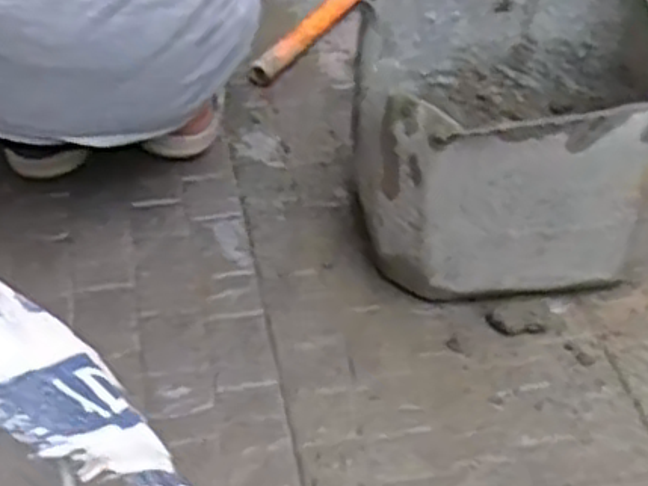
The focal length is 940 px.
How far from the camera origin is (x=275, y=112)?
43.97 inches

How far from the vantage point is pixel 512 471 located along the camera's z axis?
76.1cm

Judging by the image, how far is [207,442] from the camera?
776 millimetres

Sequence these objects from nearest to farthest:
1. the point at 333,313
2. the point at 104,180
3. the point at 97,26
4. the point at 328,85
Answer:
the point at 97,26, the point at 333,313, the point at 104,180, the point at 328,85

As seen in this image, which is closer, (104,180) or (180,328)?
(180,328)

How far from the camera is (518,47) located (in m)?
0.976

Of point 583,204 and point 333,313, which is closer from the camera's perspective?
point 583,204

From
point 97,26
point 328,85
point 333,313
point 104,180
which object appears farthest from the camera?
point 328,85

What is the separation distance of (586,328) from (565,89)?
0.275 metres

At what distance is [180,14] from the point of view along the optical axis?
831mm

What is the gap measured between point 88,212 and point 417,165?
1.288ft

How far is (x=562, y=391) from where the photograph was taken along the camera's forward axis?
0.816m

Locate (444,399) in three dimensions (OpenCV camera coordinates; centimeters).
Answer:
(10.5, 13.6, 81.1)

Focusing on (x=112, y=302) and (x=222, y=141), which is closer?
(x=112, y=302)

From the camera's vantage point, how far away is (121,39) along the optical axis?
81.0 centimetres

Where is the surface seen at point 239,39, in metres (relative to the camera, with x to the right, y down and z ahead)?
(-0.080, -0.193, 0.896)

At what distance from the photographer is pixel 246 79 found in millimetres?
1156

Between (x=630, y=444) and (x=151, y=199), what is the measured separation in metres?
0.538

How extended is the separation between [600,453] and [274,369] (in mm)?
288

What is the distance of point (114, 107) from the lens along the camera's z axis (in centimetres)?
86.0

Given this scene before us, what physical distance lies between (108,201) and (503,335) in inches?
17.23

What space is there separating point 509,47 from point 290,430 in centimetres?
46.3

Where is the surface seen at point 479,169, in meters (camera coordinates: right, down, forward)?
(0.125, -0.059, 0.756)
